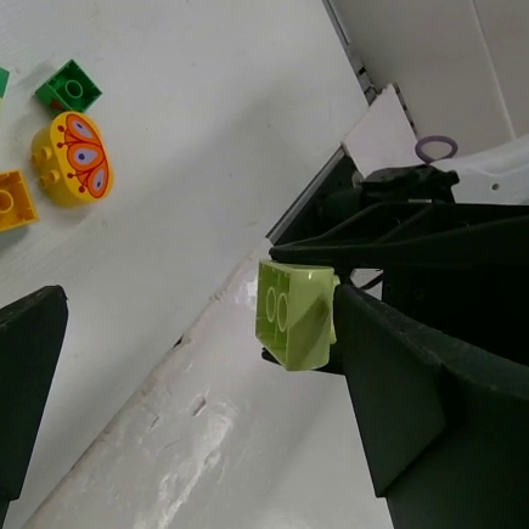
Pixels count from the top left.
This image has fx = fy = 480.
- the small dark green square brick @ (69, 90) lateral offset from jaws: 10cm to the left
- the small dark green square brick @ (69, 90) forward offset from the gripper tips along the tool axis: 22cm
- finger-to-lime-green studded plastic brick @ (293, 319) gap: 3cm
